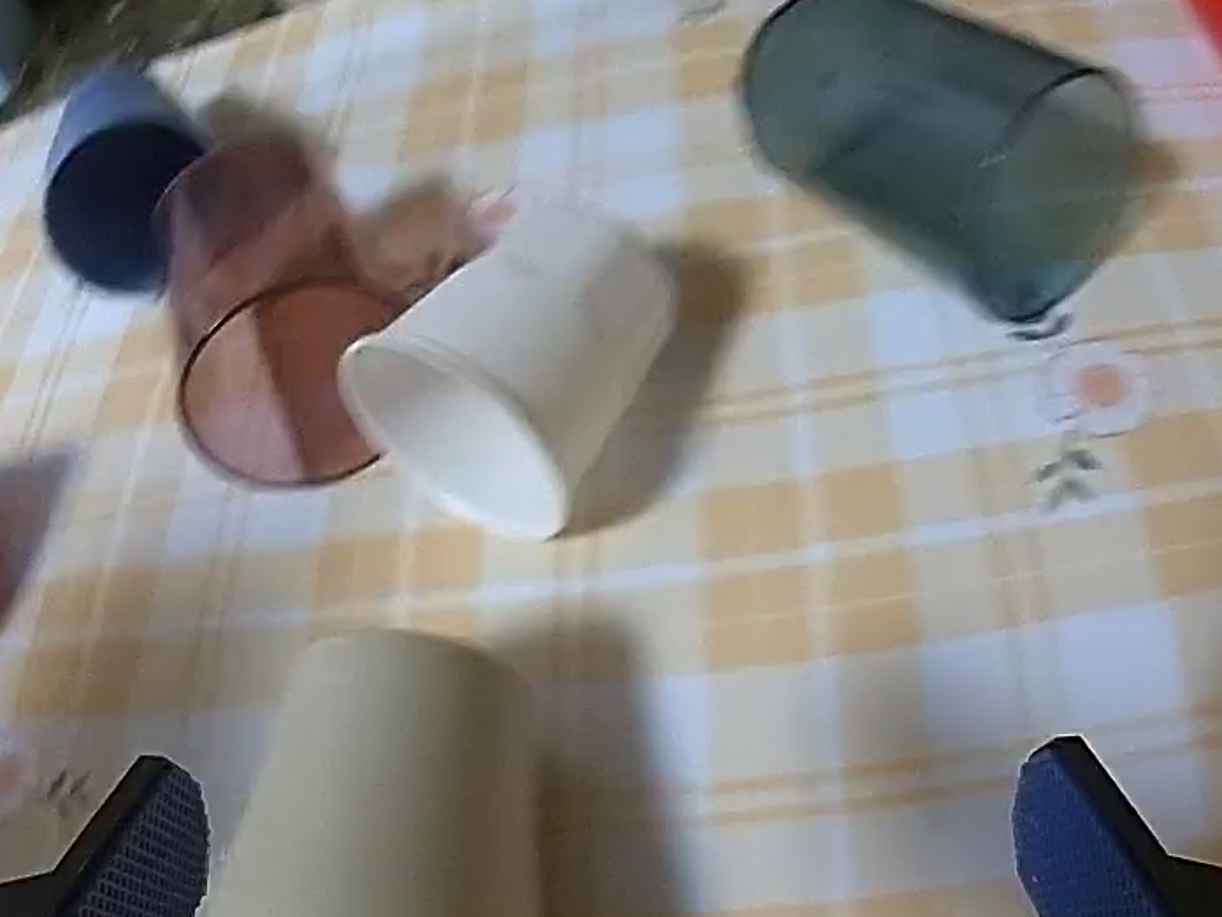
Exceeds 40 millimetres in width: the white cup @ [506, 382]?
Yes

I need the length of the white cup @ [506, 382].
~84 millimetres

